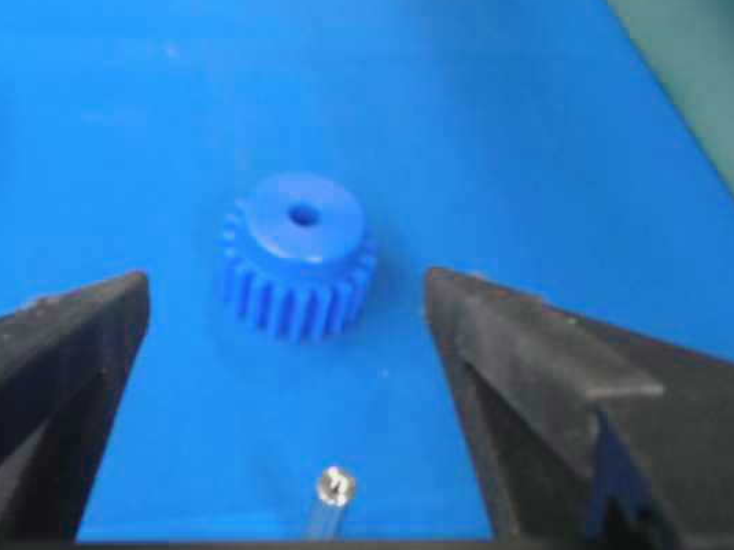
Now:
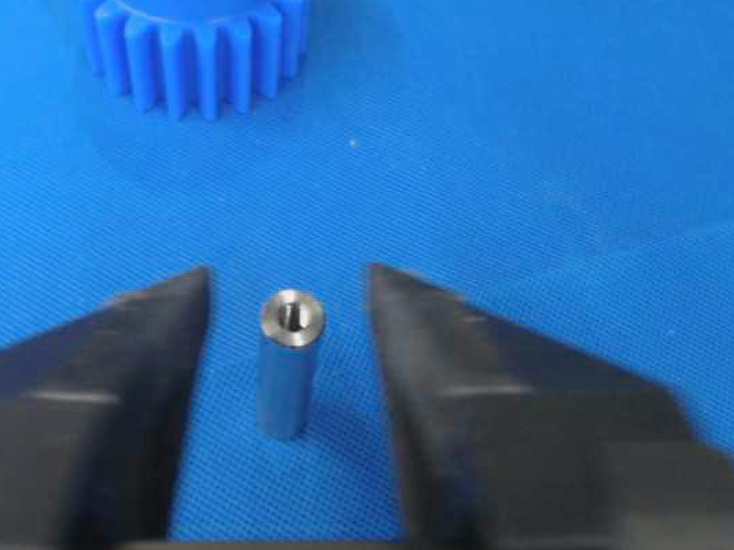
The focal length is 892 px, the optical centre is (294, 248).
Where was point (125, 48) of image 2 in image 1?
[249, 293]
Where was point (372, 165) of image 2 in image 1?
[399, 391]
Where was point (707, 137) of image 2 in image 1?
hidden
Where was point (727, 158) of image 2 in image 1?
hidden
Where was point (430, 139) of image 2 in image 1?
[440, 378]
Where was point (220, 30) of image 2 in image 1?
[312, 291]
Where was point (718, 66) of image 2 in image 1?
hidden
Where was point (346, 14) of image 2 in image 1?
[395, 281]
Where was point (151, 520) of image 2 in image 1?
on the gripper
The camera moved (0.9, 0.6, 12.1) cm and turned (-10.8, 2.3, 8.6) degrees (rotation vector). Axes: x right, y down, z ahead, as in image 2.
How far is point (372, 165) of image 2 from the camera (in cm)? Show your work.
In image 1: (399, 391)
Lens distortion: small
Corrected for the turn = (399, 391) rotated by (10.8, -2.3, -8.6) degrees = (369, 208)
Disparity in y = 208 - 165 = 43 px
Pixels from centre = 208 - 248 = -40 px
Depth = (focal length · move down - pixels from centre · move ahead) / disparity = (892 · 0.6 - (-40) · 12.1) / 43 = (535.2 - (-484)) / 43 = 1019.2 / 43 = 23.7 cm
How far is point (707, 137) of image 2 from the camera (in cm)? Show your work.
In image 1: hidden, so can't triangulate
Estimated depth ≈ 25.5 cm
